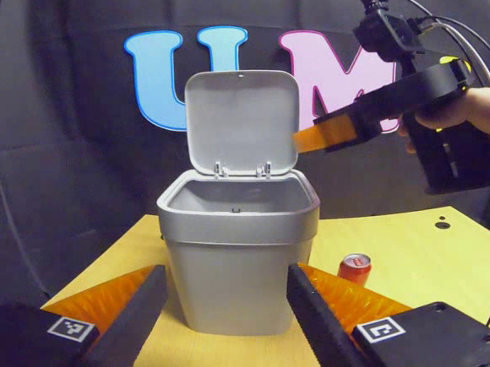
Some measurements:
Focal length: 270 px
### the lid how wide
Edge to edge, the lid spans 7.8 in.

### Let me know the depth of the red can.
The camera depth at the red can is 16.6 in.

### how far away is the red can at pixel (354, 267) from the lid at pixel (242, 102)
distance from the lid at pixel (242, 102) to the red can at pixel (354, 267) is roughly 16.0 in

